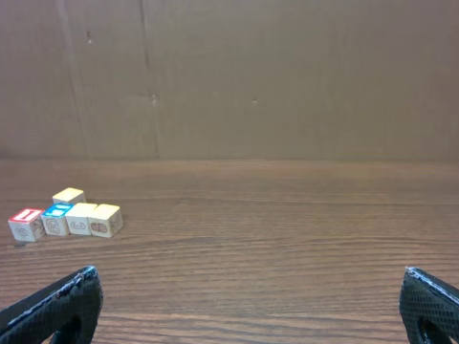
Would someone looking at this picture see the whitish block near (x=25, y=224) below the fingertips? No
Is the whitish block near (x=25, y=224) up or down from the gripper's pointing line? Down
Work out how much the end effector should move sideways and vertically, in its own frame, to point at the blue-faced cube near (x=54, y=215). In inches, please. 9.9 in left, 5.8 in down
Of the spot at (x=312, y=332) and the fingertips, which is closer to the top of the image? The fingertips
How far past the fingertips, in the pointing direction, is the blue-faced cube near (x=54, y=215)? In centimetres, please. 26.4 cm
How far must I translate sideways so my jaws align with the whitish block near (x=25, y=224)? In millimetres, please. 281 mm left
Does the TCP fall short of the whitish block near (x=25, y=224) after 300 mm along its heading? No
